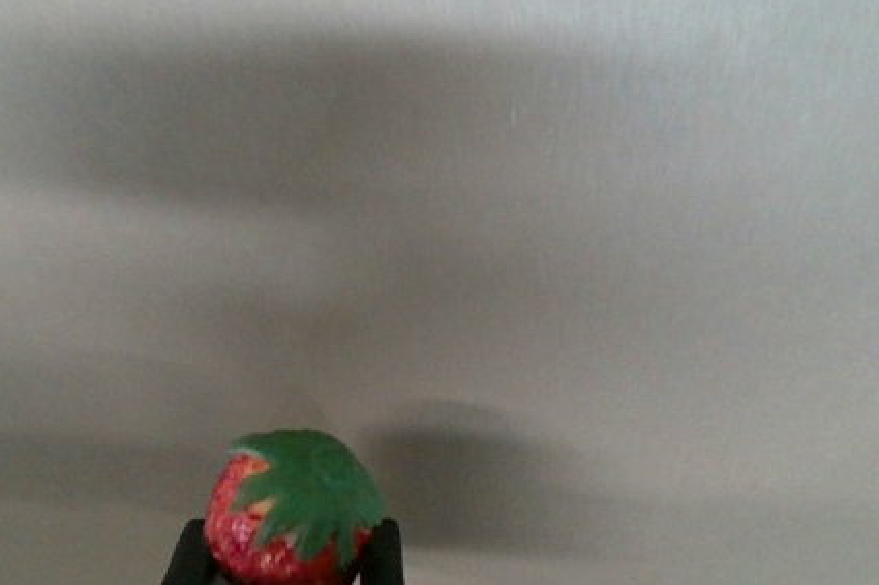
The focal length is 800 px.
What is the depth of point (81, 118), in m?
0.165
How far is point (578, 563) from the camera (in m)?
0.181
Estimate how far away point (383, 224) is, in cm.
16.4
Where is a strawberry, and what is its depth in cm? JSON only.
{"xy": [292, 521], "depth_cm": 14.0}
